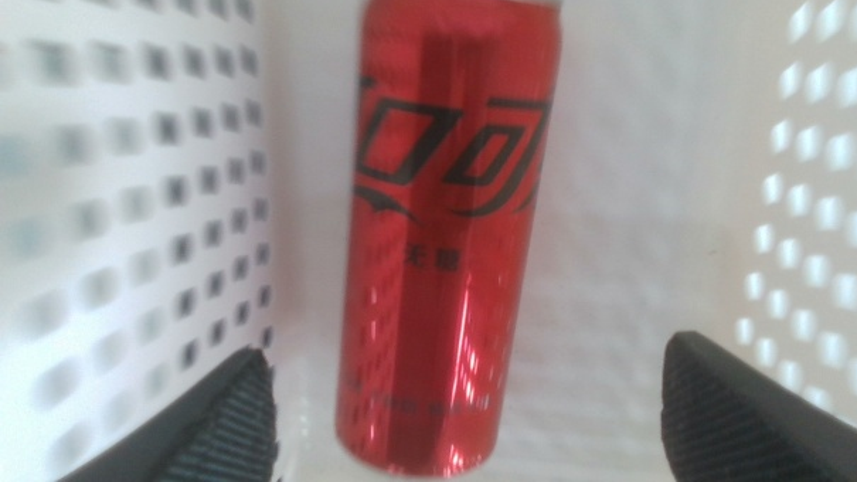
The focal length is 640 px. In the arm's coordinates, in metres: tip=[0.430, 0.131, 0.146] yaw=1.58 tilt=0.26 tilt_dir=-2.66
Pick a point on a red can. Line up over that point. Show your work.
Red can: at (461, 40)
Going straight down, the gripper lands at: (499, 293)
Offset right in the picture ~ -0.006 m
Offset up in the picture ~ 0.069 m
Picture right, in the arm's axes = (cos(yaw), sin(yaw)) = (cos(1.58), sin(1.58)) = (-0.009, 1.000)
Picture up, in the arm's axes = (-sin(yaw), cos(yaw)) = (-1.000, -0.009)
Move = offset right * picture right + offset up * picture up = -0.006 * (-0.009, 1.000) + 0.069 * (-1.000, -0.009) = (-0.069, -0.007) m
Target = tip + move = (0.430, 0.131) + (-0.069, -0.007) = (0.361, 0.124) m
Distance to move = sqrt((-0.069)**2 + (-0.007)**2) = 0.069 m
Already lined up (within 0.02 m)? 0.069 >= 0.02, so no
